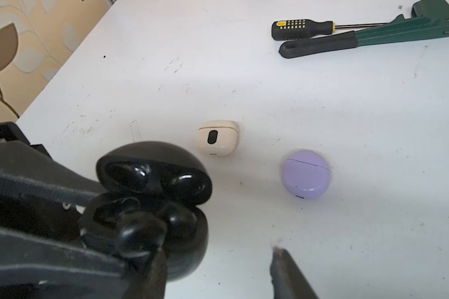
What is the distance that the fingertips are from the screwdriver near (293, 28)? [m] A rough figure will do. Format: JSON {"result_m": 0.38}
